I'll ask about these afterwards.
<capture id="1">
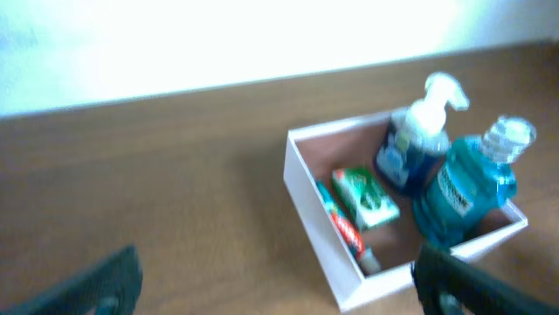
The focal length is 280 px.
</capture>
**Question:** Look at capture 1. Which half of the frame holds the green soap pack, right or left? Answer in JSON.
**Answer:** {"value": "right"}

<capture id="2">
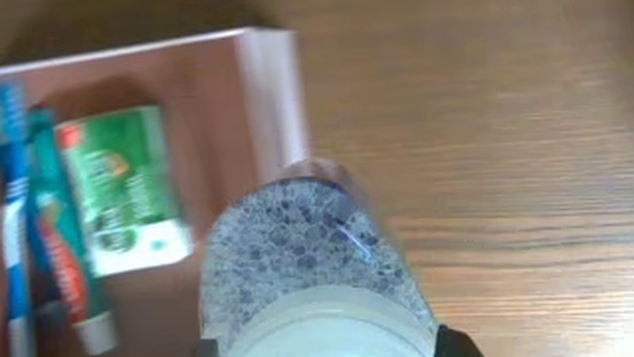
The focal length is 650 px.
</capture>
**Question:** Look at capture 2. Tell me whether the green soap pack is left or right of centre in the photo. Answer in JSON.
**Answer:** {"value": "left"}

